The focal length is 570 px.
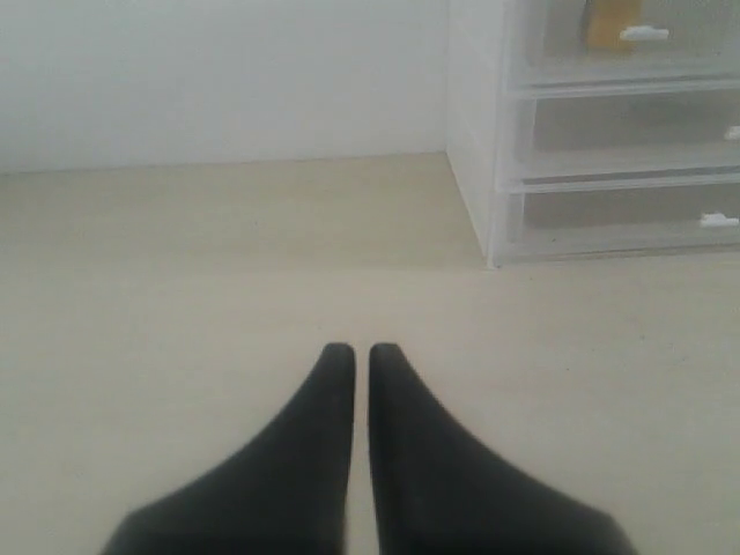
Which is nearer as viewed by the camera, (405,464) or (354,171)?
(405,464)

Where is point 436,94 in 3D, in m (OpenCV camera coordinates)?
(0.076, -0.175, 0.633)

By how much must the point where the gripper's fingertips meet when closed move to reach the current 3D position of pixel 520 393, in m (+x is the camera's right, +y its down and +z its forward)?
(0.094, 0.056, 0.236)

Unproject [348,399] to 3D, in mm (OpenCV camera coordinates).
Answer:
(-3, 25, 95)

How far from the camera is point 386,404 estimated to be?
93 millimetres

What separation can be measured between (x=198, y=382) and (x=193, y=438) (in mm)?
48

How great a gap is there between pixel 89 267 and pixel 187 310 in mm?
128

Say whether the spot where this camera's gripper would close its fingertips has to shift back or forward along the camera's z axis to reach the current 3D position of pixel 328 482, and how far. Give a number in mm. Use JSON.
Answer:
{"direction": "back", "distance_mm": 54}

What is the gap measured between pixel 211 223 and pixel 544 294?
32.5 centimetres

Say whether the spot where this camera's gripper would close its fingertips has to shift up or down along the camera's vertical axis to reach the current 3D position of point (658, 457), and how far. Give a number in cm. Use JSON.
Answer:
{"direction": "down", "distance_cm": 8.0}

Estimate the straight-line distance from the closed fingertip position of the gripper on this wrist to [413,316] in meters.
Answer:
0.308

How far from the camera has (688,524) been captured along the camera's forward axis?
0.279 m

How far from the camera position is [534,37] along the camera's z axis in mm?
376

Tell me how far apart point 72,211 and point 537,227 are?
0.474m

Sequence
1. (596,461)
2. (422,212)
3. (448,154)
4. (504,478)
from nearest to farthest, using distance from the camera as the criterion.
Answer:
(504,478)
(596,461)
(422,212)
(448,154)

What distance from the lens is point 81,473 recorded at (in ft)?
1.068

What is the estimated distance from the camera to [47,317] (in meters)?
0.452

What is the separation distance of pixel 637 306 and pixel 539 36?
205mm

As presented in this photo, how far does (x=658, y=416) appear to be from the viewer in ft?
1.098

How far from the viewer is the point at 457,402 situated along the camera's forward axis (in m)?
0.353

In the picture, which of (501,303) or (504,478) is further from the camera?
(501,303)

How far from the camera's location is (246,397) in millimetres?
367

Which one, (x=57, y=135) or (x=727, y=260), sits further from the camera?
(x=57, y=135)

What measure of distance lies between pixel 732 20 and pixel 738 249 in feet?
0.623

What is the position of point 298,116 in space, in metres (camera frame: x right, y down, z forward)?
(-0.077, -0.152, 0.640)

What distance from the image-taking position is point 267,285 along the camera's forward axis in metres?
0.472

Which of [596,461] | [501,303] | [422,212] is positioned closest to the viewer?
[596,461]
